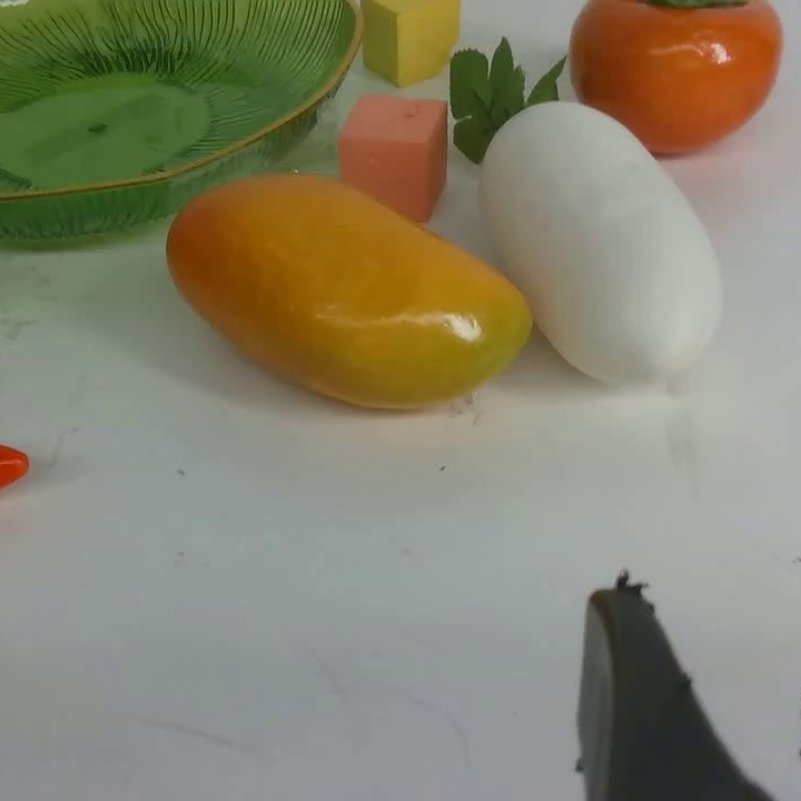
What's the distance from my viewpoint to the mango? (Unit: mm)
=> 288mm
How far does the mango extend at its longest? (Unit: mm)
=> 112mm
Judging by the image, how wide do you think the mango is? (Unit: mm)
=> 60mm
